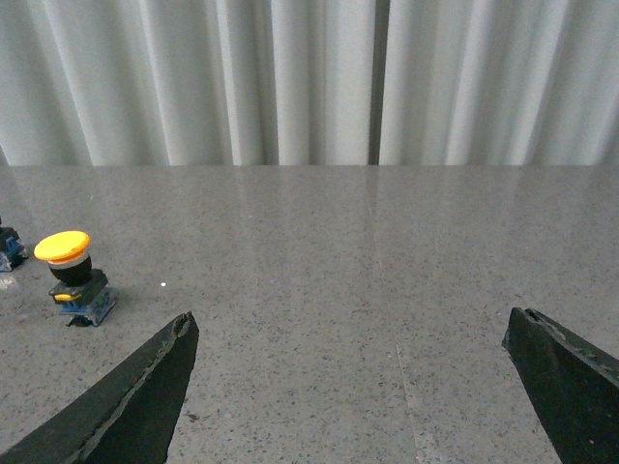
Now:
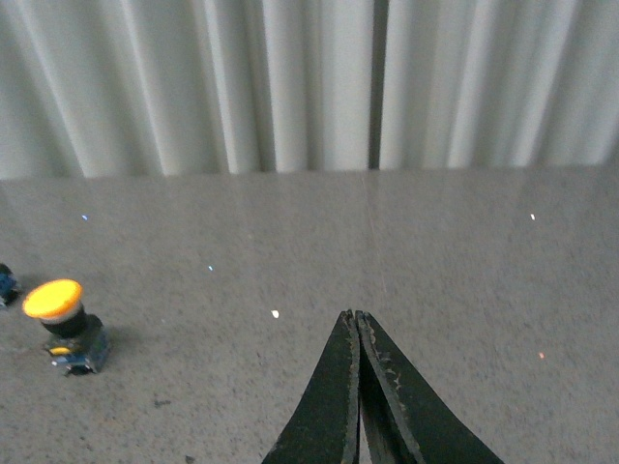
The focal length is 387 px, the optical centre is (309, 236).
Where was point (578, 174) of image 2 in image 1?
[573, 173]
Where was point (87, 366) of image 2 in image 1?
[88, 318]
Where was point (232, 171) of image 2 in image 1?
[236, 163]
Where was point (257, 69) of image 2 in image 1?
[263, 65]
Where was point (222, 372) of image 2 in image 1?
[219, 328]
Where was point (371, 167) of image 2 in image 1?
[371, 163]
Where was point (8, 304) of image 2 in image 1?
[13, 266]
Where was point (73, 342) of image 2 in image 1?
[77, 291]
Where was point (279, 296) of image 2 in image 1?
[276, 266]
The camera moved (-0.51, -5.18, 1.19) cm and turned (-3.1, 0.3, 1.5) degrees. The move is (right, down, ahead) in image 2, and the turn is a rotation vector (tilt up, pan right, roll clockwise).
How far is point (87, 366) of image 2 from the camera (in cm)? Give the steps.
Same point in image 1: (88, 318)
Lens distortion: small
Without the rotation = (88, 318) rotated by (3.1, -0.3, -1.5) degrees = (90, 302)
Parallax in y = 302 - 366 = -64 px
Pixels from centre = 302 - 236 = 66 px
Depth = (focal length * move down - pixels from centre * move ahead) / parallax = (387 * (-5.18) - 66 * 1.19) / (-64) = (-2004.66 - 78.54) / (-64) = -2083.2 / (-64) = 32.5 cm
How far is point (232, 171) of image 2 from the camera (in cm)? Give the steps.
Same point in image 1: (236, 163)
Lens distortion: small
Without the rotation = (236, 163) rotated by (3.1, -0.3, -1.5) degrees = (231, 143)
Parallax in y = 143 - 171 = -28 px
Pixels from centre = 143 - 236 = -93 px
Depth = (focal length * move down - pixels from centre * move ahead) / parallax = (387 * (-5.18) - (-93) * 1.19) / (-28) = (-2004.66 - (-110.67)) / (-28) = -1893.99 / (-28) = 67.6 cm
